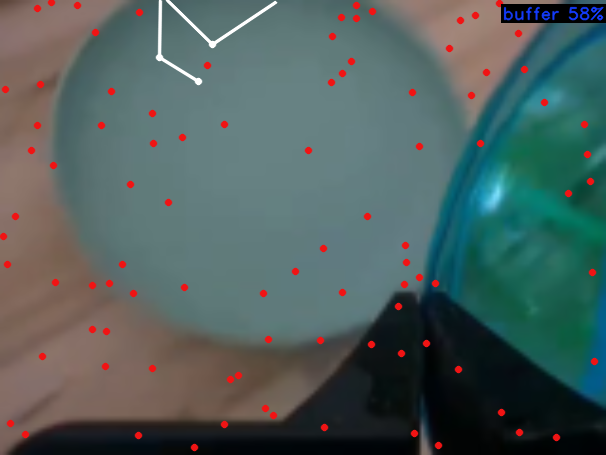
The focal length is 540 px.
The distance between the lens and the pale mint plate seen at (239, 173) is 28.8 centimeters.
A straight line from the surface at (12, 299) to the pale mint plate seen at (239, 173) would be 11.8 centimeters long.
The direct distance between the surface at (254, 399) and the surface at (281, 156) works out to 12.5 centimeters.
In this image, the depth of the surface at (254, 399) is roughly 25.7 centimeters.
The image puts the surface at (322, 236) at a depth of 28.3 centimeters.
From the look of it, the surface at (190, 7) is 29.1 centimeters from the camera.
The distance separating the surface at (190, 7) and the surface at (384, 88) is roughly 11.1 centimeters.
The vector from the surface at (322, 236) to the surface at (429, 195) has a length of 6.3 centimeters.
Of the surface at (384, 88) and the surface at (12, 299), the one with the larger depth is the surface at (384, 88).
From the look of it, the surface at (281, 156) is 29.5 centimeters from the camera.
